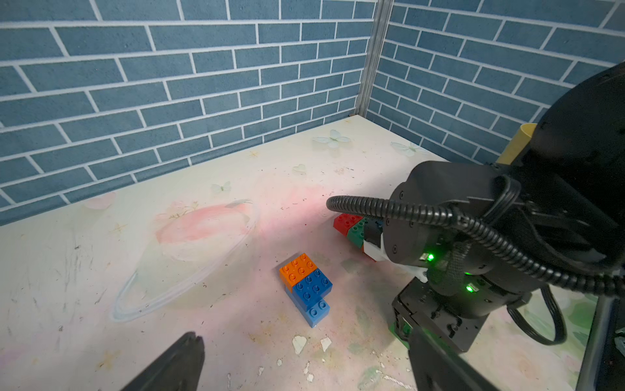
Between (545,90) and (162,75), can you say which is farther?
(545,90)

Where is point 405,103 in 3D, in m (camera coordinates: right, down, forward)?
(0.322, -0.320, 0.706)

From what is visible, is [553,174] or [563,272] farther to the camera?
[553,174]

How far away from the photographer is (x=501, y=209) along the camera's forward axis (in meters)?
0.117

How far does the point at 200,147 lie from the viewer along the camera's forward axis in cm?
54.6

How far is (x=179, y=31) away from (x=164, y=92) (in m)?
0.108

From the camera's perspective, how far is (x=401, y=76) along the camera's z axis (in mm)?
684

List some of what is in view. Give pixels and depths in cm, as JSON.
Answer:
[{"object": "red brick", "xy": [345, 222], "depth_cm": 38.3}]

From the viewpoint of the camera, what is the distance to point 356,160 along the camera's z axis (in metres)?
0.593

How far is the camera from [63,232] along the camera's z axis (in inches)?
14.81

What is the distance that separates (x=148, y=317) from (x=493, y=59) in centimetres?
83.2

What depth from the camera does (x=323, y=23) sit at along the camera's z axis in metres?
0.562

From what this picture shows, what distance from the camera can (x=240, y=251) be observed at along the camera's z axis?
0.372 m

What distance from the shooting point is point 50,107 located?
1.174 ft

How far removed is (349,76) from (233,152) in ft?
1.469

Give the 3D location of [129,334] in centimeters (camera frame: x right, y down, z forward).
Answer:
(-22.6, 14.9, 28.0)

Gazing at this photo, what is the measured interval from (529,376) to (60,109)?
2.589 feet
